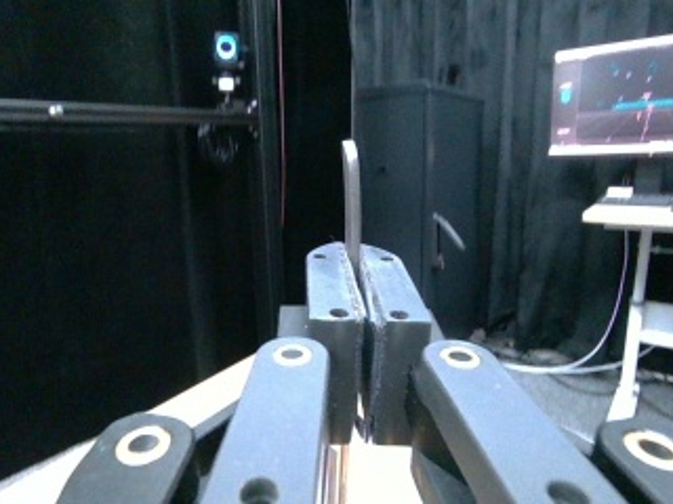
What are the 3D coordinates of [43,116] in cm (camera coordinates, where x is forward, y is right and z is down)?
(101.2, -67.7, -31.4)

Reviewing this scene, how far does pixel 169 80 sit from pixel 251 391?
4.677ft

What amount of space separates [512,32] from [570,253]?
3.019 feet

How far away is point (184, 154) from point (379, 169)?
0.659 m

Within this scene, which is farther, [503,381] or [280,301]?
[280,301]

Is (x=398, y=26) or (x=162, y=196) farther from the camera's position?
(x=398, y=26)

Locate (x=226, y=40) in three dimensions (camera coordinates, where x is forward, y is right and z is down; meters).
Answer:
(1.388, -0.341, -0.652)

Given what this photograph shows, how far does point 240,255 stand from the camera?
160.1 centimetres

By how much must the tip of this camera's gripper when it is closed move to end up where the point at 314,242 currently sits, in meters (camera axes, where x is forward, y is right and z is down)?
(1.471, -0.081, -0.039)

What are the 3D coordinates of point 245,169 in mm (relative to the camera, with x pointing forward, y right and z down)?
(1566, -317, -287)

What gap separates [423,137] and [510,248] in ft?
2.624

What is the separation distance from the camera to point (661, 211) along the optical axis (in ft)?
4.219

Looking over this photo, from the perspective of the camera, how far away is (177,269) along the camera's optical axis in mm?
1400

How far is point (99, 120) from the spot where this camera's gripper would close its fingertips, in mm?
1208

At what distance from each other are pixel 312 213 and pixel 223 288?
0.400 m

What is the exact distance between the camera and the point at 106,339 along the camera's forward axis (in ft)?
4.021

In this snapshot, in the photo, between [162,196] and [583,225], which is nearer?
[162,196]

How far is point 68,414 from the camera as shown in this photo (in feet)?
3.803

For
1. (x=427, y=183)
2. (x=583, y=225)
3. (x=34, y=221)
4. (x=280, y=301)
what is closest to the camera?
(x=34, y=221)

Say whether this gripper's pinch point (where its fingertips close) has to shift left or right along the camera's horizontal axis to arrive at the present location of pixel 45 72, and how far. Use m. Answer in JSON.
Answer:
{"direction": "left", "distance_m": 0.686}

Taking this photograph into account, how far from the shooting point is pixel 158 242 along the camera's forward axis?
4.381 ft

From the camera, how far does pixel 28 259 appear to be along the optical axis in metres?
1.045

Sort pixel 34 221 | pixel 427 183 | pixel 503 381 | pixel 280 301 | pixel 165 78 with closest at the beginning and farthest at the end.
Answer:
pixel 503 381 < pixel 34 221 < pixel 165 78 < pixel 427 183 < pixel 280 301

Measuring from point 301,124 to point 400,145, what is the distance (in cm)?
34.0

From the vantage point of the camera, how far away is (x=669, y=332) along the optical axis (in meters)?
1.553

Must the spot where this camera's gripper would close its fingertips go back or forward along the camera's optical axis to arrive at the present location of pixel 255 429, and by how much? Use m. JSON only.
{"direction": "back", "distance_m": 0.059}

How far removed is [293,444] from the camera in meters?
0.052
